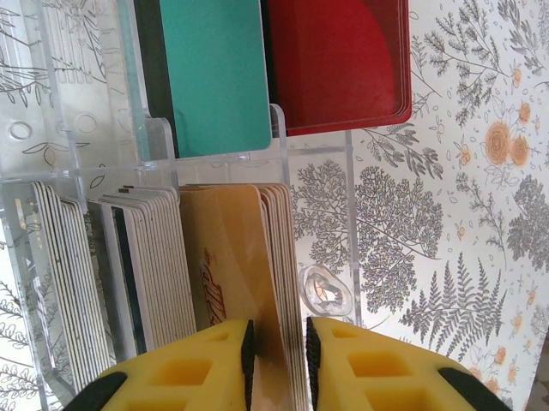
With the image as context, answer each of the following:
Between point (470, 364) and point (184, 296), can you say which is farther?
point (470, 364)

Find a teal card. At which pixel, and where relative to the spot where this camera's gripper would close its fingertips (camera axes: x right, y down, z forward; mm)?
(214, 77), offset (-22, -79, 19)

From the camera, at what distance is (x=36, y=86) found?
0.138 m

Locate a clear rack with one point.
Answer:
(69, 86)

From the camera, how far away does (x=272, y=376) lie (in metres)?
0.095

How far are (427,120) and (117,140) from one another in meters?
0.222

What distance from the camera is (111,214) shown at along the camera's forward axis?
92mm

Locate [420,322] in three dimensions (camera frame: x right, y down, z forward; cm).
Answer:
(12.0, 9.8, 27.8)

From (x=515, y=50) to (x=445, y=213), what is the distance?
0.179 metres

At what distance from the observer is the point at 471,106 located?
28.7 centimetres

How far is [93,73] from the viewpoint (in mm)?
148

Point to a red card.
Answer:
[344, 60]

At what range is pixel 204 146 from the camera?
117 millimetres

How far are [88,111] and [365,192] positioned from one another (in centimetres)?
17.3

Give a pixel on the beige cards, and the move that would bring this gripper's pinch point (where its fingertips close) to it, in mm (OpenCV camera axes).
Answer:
[226,257], offset (-16, -21, 4)

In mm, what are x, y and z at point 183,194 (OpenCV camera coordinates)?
(-29, -3, 104)

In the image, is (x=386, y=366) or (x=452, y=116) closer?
(x=386, y=366)

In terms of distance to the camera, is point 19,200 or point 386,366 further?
point 19,200

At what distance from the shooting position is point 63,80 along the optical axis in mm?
143

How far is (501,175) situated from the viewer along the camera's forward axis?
0.320m
